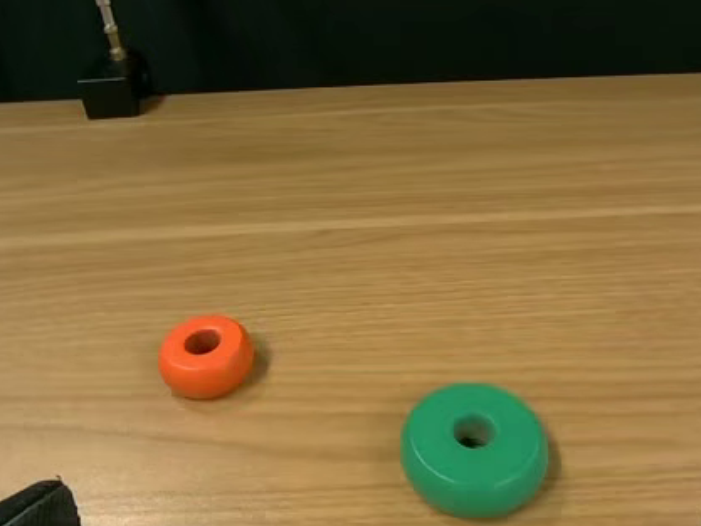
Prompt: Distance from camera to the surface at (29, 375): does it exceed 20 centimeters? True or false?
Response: True.

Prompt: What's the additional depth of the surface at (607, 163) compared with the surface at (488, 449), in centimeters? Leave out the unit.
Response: 22

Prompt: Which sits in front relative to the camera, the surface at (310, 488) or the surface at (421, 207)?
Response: surface at (310, 488)

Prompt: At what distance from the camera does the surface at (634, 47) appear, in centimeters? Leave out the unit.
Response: 66

